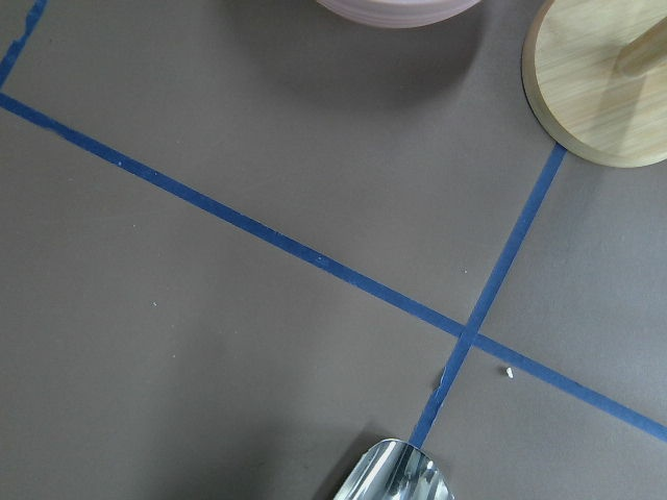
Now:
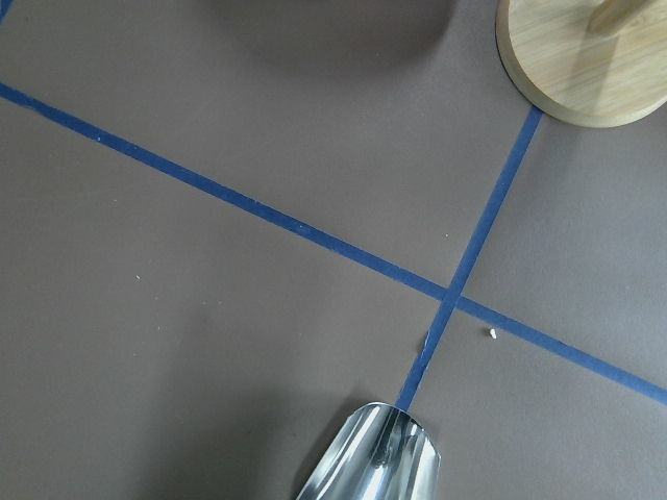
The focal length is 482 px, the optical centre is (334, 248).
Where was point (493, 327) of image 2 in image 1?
[510, 366]
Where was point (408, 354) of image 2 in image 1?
[423, 390]
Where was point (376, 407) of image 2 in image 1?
[392, 443]
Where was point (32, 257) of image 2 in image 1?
[50, 281]
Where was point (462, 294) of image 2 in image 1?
[479, 331]
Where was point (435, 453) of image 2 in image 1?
[447, 492]
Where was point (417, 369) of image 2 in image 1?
[432, 405]
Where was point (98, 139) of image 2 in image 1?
[119, 163]
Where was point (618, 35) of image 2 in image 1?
[645, 76]
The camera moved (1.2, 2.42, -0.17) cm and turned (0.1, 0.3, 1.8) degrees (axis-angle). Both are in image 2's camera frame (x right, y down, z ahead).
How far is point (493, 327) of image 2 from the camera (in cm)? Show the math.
Match in image 1: (510, 366)
Lens distortion: small
Without the rotation = (510, 366) rotated by (-0.1, -0.3, -1.8) degrees = (511, 361)
Parallax in y = 361 - 327 = 34 px
Pixels from centre = 361 - 248 = 113 px
Depth = (focal length * move down - pixels from centre * move ahead) / parallax = (482 * 2.42 - 113 * (-0.17)) / 34 = (1166.44 - (-19.21)) / 34 = 1185.65 / 34 = 34.9 cm
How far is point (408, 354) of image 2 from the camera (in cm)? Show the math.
Match in image 1: (423, 390)
Lens distortion: small
Without the rotation = (423, 390) rotated by (-0.1, -0.3, -1.8) degrees = (425, 388)
Parallax in y = 388 - 354 = 34 px
Pixels from centre = 388 - 248 = 140 px
Depth = (focal length * move down - pixels from centre * move ahead) / parallax = (482 * 2.42 - 140 * (-0.17)) / 34 = (1166.44 - (-23.8)) / 34 = 1190.24 / 34 = 35.0 cm
